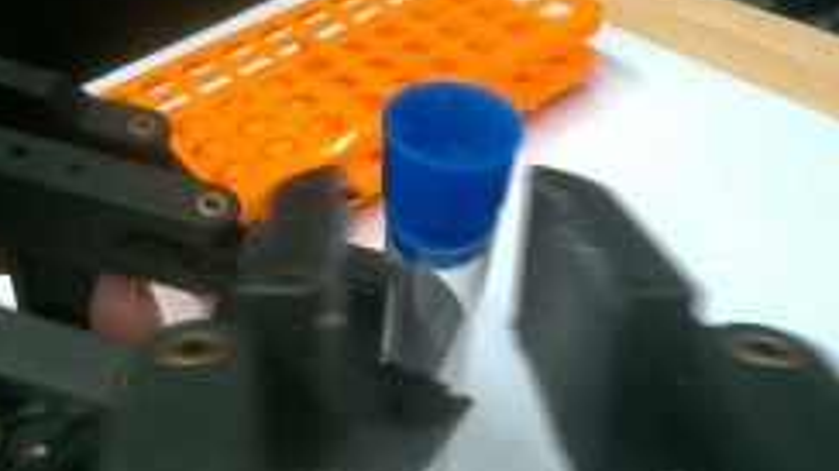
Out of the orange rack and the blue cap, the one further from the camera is the orange rack.
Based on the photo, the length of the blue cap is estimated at 17 mm.
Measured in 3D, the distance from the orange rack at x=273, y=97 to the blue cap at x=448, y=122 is 282 mm.
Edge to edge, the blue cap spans 11 mm.
